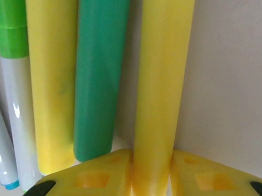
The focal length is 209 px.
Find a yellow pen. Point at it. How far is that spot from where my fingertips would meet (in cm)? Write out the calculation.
Where the fingertips would meet: pixel (152, 158), depth ≈ 9.4 cm
Yellow pen: pixel (163, 62), depth ≈ 6.4 cm
Ahead = object depth − fingertip depth = 6.4 − 9.4 = -3.0 cm
Right of the fingertips ≈ 0.3 cm
Down from the fingertips ≈ -4.0 cm
Distance = √(ahead² + right² + down²) = √((-3.0)² + 0.3² + (-4.0)²) = 5.0 cm
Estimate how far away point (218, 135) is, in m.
0.084
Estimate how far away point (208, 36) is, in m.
0.069
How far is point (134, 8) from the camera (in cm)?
7.0
